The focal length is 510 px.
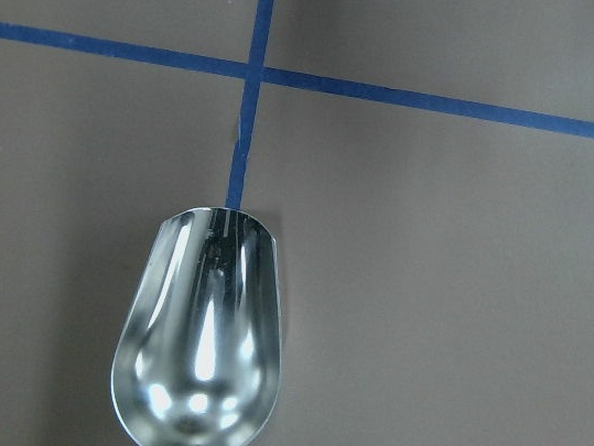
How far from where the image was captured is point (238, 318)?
31.2 cm

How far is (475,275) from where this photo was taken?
336 millimetres

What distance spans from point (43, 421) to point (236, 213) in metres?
0.19

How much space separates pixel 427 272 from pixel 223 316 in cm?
13.5

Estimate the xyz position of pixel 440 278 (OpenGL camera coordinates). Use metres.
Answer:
(0.095, -0.036, -0.336)

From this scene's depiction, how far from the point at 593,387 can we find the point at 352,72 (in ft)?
0.87

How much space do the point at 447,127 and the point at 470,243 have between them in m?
0.08

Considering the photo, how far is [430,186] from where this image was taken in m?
0.33

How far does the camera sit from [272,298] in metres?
0.32

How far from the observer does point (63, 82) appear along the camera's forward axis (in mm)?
325

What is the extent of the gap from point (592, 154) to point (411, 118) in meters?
0.12

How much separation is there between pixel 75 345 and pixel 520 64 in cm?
34.3

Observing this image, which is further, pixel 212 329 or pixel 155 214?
pixel 155 214

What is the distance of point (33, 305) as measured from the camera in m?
0.33

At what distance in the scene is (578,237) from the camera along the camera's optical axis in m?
0.34

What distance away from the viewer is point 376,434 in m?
0.34

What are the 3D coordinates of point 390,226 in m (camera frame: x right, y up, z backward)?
(0.061, -0.002, -0.333)

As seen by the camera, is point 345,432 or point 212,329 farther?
point 345,432

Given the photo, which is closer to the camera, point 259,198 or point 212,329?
point 212,329

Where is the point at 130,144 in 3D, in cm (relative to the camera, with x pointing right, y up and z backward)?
(-10.7, 5.0, -32.8)

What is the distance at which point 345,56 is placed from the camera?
327 millimetres
